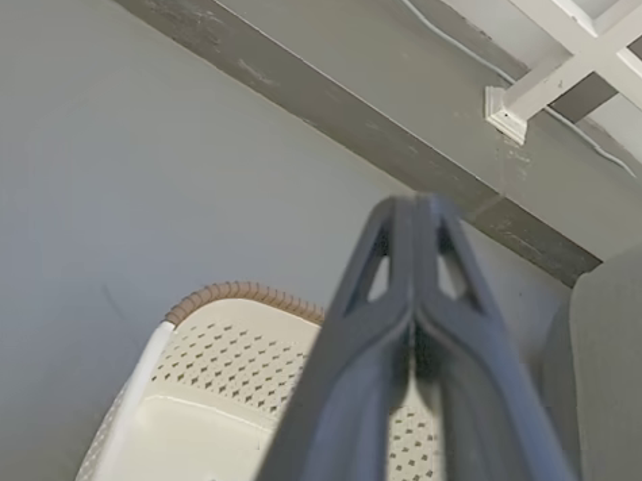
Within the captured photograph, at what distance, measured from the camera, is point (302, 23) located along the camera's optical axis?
72.4cm

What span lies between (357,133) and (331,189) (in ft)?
0.250

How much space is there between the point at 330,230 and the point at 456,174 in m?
0.182

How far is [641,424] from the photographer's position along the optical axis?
0.568 meters

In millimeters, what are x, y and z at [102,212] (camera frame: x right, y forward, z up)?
(-183, 575, 24)

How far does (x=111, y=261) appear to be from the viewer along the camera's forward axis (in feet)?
1.842

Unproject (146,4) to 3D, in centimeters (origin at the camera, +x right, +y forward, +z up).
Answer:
(-17.6, 66.9, 24.0)

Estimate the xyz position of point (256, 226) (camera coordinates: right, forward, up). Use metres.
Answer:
(-0.062, 0.658, 0.015)

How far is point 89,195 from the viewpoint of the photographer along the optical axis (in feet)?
1.889

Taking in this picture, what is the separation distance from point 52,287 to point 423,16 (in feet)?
2.009

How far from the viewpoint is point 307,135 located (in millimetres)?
754

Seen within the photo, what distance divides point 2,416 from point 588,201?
76.9 centimetres

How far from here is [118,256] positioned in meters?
0.568

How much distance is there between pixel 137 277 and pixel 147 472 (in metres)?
0.154

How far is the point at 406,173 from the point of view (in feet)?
2.610

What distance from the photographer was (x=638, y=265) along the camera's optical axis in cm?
66.0

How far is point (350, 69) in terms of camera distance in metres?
0.738

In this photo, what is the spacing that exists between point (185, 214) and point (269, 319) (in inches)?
7.47
